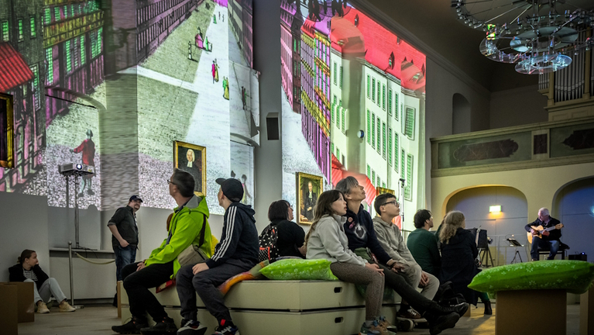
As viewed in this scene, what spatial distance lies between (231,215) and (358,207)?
4.13 ft

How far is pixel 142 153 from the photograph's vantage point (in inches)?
378

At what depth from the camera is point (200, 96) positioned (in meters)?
10.8

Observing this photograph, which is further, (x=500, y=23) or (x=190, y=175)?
(x=500, y=23)

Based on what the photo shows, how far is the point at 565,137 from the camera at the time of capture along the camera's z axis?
15789 mm

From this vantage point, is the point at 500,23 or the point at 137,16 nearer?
the point at 137,16

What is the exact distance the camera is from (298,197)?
41.7 feet

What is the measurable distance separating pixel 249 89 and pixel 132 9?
131 inches

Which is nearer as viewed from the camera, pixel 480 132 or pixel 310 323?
pixel 310 323

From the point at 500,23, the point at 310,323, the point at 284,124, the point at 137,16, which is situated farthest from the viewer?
the point at 500,23

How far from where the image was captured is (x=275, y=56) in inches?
497

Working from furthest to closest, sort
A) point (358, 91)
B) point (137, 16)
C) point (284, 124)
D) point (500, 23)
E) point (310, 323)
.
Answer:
point (500, 23), point (358, 91), point (284, 124), point (137, 16), point (310, 323)

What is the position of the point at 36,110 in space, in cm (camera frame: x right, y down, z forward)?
(-362, -79, 824)

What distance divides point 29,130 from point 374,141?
31.6 feet

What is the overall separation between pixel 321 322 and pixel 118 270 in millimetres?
4869

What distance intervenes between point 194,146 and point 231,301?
653 cm

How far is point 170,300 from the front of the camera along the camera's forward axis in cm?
477

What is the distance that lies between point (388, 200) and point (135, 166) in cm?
530

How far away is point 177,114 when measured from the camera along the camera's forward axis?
10320 mm

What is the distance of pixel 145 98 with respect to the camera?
9.80m

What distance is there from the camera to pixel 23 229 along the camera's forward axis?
7.93 metres

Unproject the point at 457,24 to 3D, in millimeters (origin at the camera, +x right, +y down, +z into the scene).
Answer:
(5245, -4675, 19406)

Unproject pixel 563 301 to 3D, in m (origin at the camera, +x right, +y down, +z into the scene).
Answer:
(1.58, 0.79, 3.52)
